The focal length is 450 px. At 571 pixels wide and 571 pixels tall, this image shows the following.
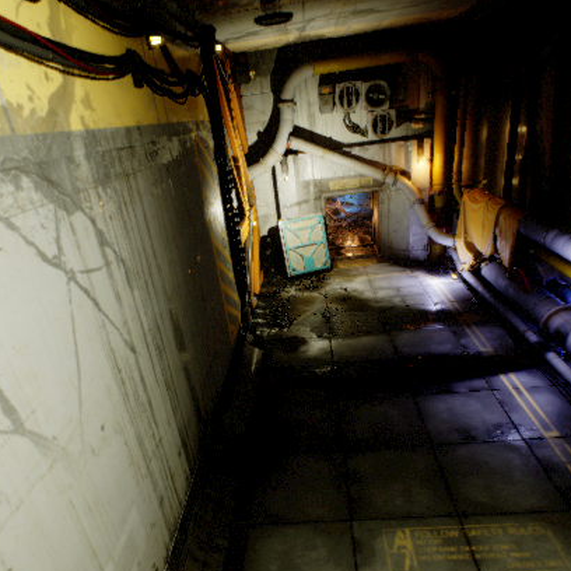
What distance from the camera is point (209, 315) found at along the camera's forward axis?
7943 mm

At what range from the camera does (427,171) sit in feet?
51.5

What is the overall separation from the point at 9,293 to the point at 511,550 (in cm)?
625

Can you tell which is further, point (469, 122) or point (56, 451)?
point (469, 122)

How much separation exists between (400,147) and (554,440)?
1097 centimetres

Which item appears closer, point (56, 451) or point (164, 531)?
point (56, 451)

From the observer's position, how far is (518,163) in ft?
46.0

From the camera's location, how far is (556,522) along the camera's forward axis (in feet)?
18.7

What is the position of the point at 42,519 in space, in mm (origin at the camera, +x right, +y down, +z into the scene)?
(-1650, 1591, 2825)

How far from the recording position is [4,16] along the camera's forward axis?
3.34 m

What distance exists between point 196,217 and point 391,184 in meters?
9.55

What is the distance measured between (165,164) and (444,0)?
863 centimetres

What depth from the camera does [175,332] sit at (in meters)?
6.03

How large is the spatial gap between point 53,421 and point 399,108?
15.0 metres

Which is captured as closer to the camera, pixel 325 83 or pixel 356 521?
pixel 356 521

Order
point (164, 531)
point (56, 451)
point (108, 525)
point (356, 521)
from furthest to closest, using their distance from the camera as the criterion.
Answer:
point (356, 521) > point (164, 531) > point (108, 525) > point (56, 451)

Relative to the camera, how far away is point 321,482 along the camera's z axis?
269 inches

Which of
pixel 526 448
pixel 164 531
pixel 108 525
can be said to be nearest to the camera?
pixel 108 525

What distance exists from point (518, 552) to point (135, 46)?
792cm

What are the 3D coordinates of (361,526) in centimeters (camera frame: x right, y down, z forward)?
(107, 341, 594)

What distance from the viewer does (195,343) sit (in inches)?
271

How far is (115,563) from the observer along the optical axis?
11.9ft

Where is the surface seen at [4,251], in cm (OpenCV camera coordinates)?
(-182, -21, 292)
